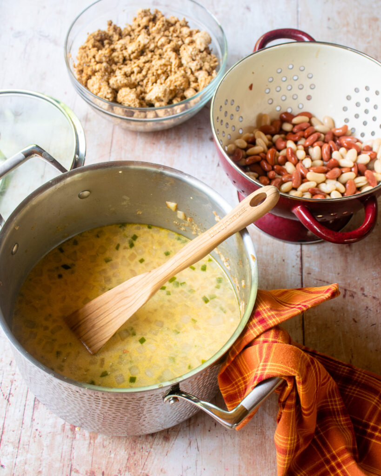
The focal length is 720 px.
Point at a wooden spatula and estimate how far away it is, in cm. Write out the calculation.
Position in the image: (151, 281)
Edge pixels: (76, 335), (277, 190)
Apparent size = √((277 - 76)² + (335 - 190)²) = 248 px
Actual size ≈ 25.2 cm
Depth = focal length × actual size / apparent size = 720 × 25.2 / 248 = 73.2 cm
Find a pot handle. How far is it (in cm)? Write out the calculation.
Position in the image: (235, 412)
Edge pixels: (163, 400), (281, 382)
Apparent size = √((281 - 163)² + (400 - 382)²) = 119 px
Actual size ≈ 10.7 cm
Depth = focal length × actual size / apparent size = 720 × 10.7 / 119 = 64.7 cm
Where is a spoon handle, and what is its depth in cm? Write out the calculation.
Position in the image: (217, 234)
Edge pixels: (151, 283), (277, 190)
Apparent size = √((277 - 151)² + (283 - 190)²) = 157 px
Actual size ≈ 15.3 cm
Depth = focal length × actual size / apparent size = 720 × 15.3 / 157 = 70.2 cm
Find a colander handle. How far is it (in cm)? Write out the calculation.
Position in the image: (339, 235)
Edge pixels: (304, 224), (375, 223)
Apparent size = √((375 - 304)² + (224 - 223)²) = 71 px
Actual size ≈ 7.6 cm
Depth = focal length × actual size / apparent size = 720 × 7.6 / 71 = 77.1 cm
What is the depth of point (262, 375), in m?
0.666
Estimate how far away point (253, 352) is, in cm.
68.7
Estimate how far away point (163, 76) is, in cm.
91.3
